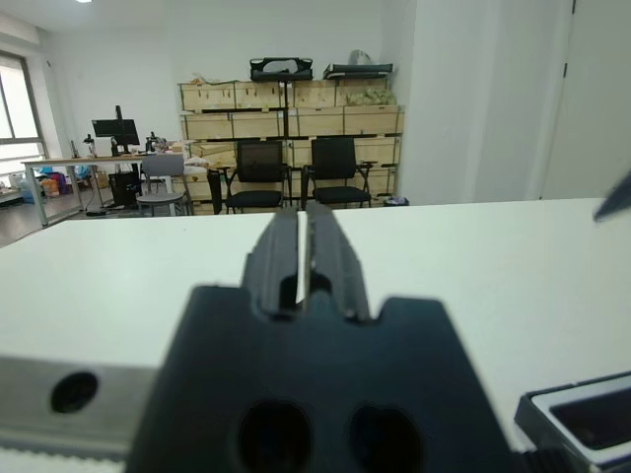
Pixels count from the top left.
**Question:** Which is farther away in this picture, the box @ [582, 419] or the surface at [473, 53]?
**Answer:** surface at [473, 53]

**Question:** Please determine how far apart the surface at [513, 349] and the box @ [582, 419] are. Measure in centimetres. Just the number.
**Answer:** 9

**Question:** Which one is farther, camera-wise: the surface at [596, 354] or the surface at [484, 51]?
**Answer:** surface at [484, 51]

**Question:** Estimate how far from the lens the surface at [513, 349] is. Measure in centimetres. Just the number.
**Answer:** 24

**Question:** Which is nearer to us in this shot, the surface at [461, 272] or the surface at [50, 114]?
**Answer:** surface at [461, 272]

**Question:** What is the true 3D distance from the surface at [430, 246] to the surface at [473, 53], in centimetres? Just the number.
**Answer:** 282

**Question:** Give me the depth of the surface at [430, 246]. Measure in centimetres. Just the number.
**Answer:** 47

